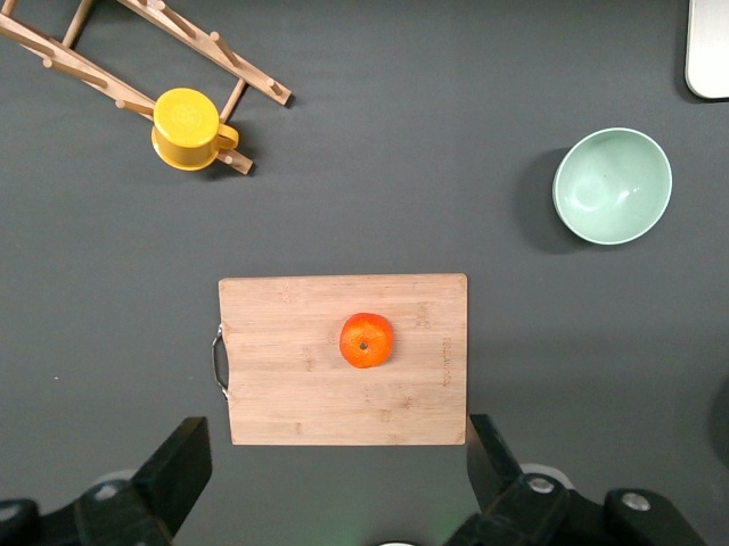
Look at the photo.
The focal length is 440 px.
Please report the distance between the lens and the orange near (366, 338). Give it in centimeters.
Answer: 53.3 centimeters.
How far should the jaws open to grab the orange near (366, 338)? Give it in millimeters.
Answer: 64 millimeters.
